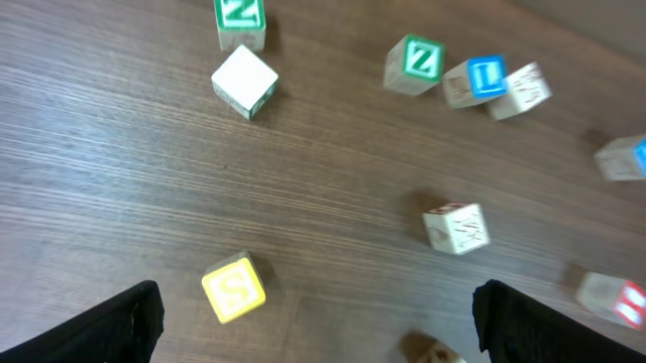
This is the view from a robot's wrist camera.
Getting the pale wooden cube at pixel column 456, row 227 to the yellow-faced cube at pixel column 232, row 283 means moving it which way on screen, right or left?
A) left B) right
A) left
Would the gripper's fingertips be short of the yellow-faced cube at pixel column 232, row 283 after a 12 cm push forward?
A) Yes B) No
B) No
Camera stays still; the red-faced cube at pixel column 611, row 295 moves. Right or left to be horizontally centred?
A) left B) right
A) left
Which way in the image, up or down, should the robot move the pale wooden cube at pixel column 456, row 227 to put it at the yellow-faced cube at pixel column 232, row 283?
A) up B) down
B) down
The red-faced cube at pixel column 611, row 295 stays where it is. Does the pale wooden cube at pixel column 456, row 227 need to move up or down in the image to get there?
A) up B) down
B) down
